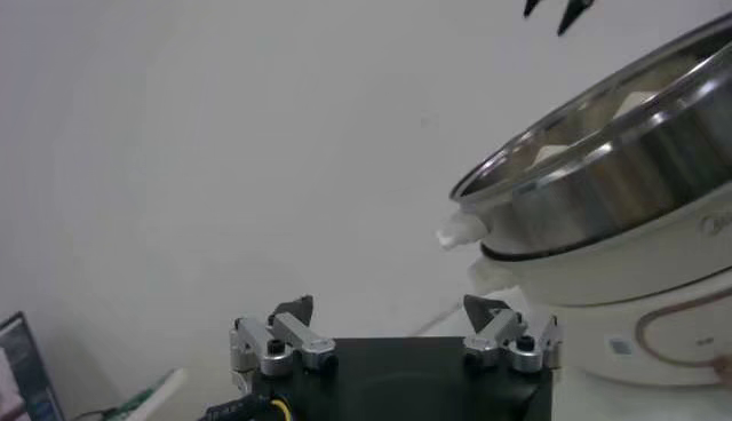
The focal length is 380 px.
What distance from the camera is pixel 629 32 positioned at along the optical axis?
0.65 m

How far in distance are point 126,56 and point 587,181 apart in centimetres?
75.4

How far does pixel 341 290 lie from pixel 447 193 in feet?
0.87

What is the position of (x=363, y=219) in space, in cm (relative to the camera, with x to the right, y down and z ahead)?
(-1.2, 0.9, 69.3)

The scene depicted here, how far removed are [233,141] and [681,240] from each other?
2.109 ft

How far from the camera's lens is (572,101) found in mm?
477

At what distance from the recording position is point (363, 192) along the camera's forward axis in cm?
68.9

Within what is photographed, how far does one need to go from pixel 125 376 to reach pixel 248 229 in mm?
377

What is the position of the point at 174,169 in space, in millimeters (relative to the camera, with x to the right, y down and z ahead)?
(-357, -80, 683)

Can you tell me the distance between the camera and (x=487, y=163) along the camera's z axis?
486 mm

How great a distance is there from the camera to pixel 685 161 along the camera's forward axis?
239 mm

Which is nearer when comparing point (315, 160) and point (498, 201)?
point (498, 201)

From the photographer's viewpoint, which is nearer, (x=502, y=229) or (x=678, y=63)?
(x=502, y=229)

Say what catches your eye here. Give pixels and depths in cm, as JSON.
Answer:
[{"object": "steamer", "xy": [618, 195], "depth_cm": 25.8}]

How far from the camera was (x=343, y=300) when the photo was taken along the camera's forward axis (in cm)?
70.6

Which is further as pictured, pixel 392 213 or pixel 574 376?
pixel 392 213

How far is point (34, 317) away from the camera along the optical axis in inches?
27.72

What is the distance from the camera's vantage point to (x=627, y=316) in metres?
0.29
